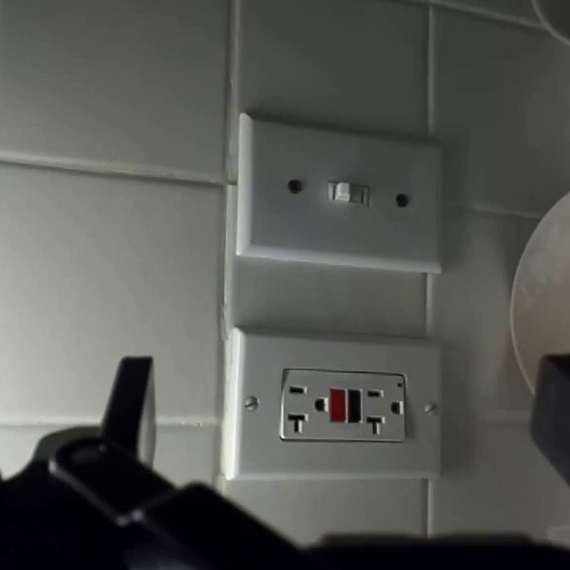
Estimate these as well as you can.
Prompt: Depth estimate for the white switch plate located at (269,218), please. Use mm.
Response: 336 millimetres.

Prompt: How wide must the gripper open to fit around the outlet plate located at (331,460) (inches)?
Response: 2.6 inches.

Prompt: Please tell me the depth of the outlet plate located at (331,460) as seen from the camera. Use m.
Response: 0.337 metres.

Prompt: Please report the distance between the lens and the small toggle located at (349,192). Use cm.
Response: 35.2 centimetres.

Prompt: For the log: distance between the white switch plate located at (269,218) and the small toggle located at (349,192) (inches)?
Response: 1.8 inches.

